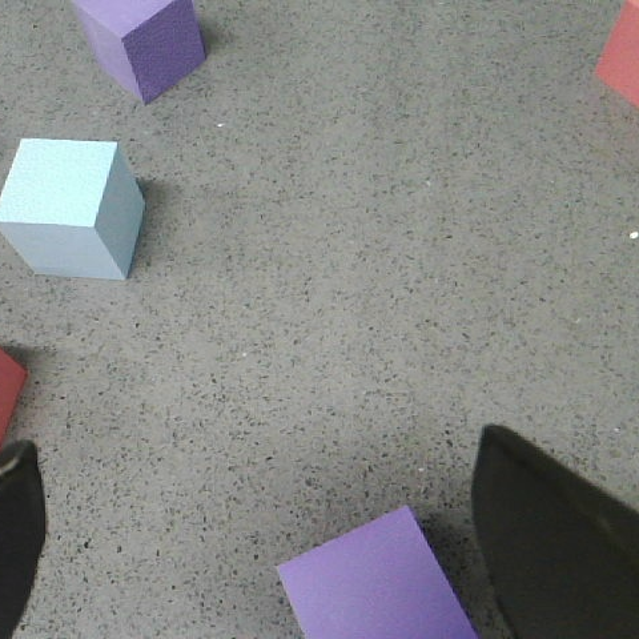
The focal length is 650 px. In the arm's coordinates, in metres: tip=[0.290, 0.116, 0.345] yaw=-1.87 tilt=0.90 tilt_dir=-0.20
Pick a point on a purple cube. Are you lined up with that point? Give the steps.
Purple cube: at (144, 40)
Where the gripper would land if lowered straight down: (328, 598)
Error right in the image ≈ -0.096 m
Error up in the image ≈ 0.342 m
Image right, in the arm's axes = (cos(yaw), sin(yaw)) = (cos(-1.87), sin(-1.87)) = (-0.295, -0.956)
Image up, in the arm's axes = (-sin(yaw), cos(yaw)) = (0.956, -0.295)
Move = error right · image right + error up · image up = -0.096 · (-0.295, -0.956) + 0.342 · (0.956, -0.295) = (0.355, -0.009) m
Goal = tip + move = (0.290, 0.116) + (0.355, -0.009) = (0.645, 0.107) m
Length of the move = √(0.355² + (-0.009)²) = 0.355 m
Lined up (within 0.02 m)? 0.355 ≥ 0.02, so no
